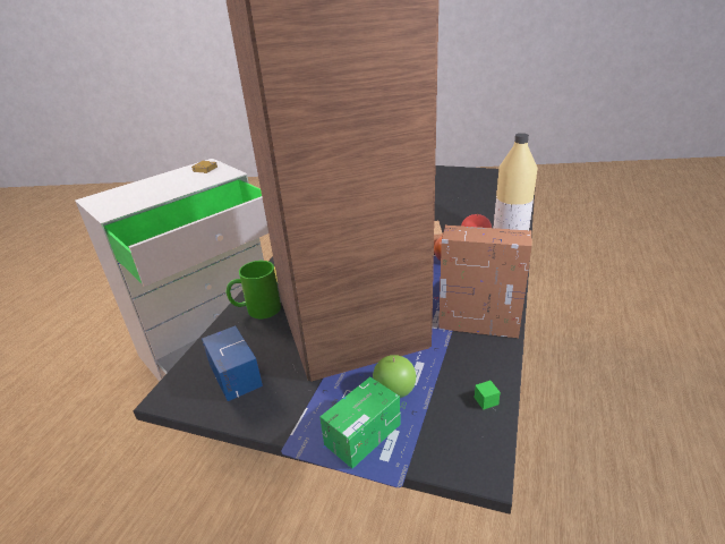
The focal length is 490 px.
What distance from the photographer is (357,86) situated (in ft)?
2.242

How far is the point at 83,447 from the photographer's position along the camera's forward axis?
76.66 inches

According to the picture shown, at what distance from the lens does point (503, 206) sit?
3.927ft

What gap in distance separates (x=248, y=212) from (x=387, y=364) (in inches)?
46.28

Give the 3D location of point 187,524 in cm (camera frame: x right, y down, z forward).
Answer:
(-59.1, 85.1, 164.9)

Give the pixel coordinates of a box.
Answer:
(484, 279)

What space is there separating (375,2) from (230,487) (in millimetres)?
1661

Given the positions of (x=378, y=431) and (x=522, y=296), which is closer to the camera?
(x=378, y=431)

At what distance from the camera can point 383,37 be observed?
662 mm

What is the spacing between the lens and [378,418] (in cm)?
77.3

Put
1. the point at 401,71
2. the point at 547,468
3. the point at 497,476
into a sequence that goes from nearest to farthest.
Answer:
1. the point at 401,71
2. the point at 497,476
3. the point at 547,468

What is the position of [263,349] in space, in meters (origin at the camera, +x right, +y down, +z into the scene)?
(-0.208, 0.163, 1.023)

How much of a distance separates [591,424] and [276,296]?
143.7 centimetres

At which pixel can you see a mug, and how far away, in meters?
[257,289], 1.070 meters

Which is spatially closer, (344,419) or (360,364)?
(344,419)

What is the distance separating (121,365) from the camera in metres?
2.342

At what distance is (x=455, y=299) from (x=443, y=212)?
58.1 cm

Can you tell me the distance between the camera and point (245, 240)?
189.7cm

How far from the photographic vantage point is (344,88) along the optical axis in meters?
0.679
